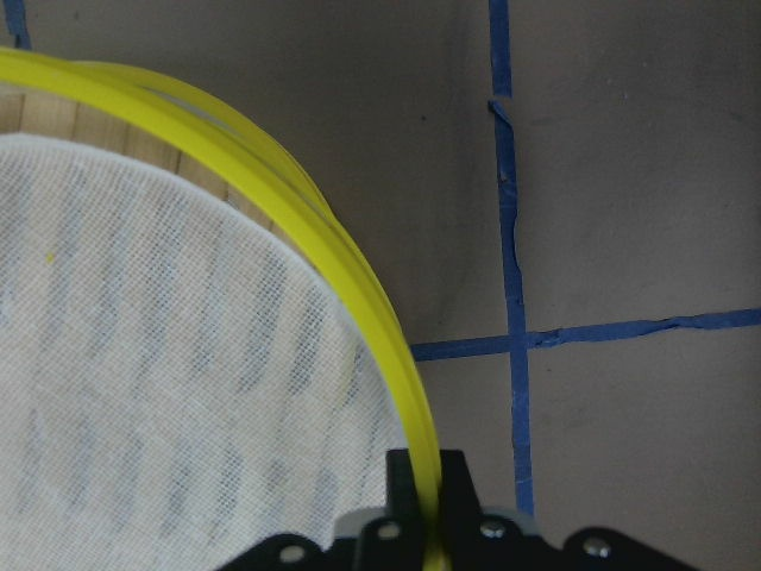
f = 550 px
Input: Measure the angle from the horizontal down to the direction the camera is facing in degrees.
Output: approximately 81°
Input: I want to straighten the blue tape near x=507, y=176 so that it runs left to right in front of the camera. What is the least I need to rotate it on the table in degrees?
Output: approximately 84°
